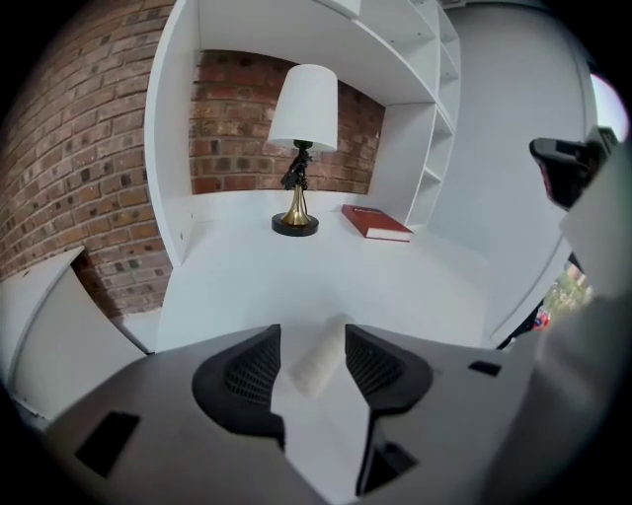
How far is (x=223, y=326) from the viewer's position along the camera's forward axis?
0.490ft

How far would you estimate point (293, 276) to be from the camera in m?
0.245

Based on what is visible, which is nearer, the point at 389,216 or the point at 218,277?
the point at 218,277

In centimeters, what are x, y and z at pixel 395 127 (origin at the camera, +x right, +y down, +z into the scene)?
(32.6, -51.1, 46.3)

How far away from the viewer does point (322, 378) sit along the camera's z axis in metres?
0.121

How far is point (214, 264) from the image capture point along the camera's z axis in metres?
0.237

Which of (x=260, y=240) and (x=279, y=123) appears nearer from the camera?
(x=279, y=123)

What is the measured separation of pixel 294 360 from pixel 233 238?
293mm

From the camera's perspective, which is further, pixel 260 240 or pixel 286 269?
pixel 260 240

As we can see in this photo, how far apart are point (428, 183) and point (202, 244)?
3.149ft

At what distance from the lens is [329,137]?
0.839 feet

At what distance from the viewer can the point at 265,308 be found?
18.4 centimetres

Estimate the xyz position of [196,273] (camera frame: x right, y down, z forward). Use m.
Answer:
(-0.202, 0.037, 0.210)

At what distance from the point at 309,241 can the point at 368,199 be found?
46.6cm

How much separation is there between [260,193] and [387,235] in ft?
1.370

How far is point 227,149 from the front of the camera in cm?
37.7

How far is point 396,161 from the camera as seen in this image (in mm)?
508

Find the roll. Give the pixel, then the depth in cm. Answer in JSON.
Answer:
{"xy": [319, 362], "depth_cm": 13.5}
